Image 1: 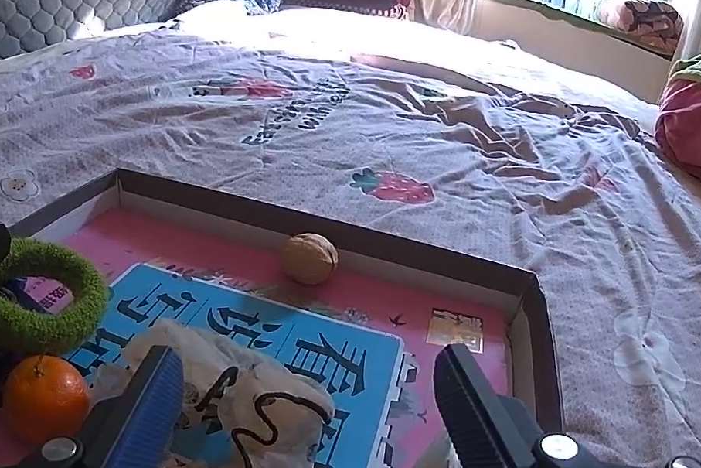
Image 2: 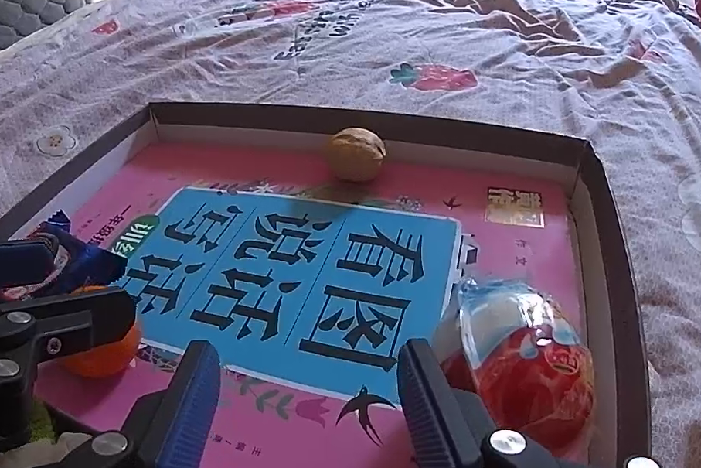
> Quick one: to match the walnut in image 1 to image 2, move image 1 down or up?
up
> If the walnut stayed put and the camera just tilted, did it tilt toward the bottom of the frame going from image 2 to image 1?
no
